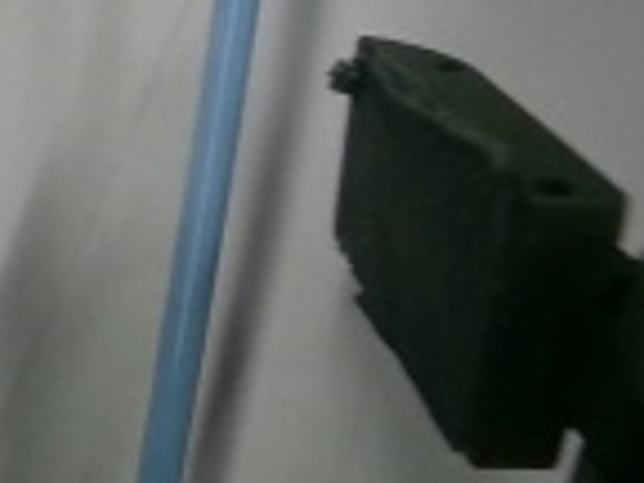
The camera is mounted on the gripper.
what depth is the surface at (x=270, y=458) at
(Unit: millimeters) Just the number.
122
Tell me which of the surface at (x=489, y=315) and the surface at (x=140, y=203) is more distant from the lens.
surface at (x=140, y=203)
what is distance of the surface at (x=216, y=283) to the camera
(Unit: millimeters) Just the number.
127
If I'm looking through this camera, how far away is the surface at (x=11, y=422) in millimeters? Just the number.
117
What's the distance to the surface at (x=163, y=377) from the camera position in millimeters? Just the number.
122
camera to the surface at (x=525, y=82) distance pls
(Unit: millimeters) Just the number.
143
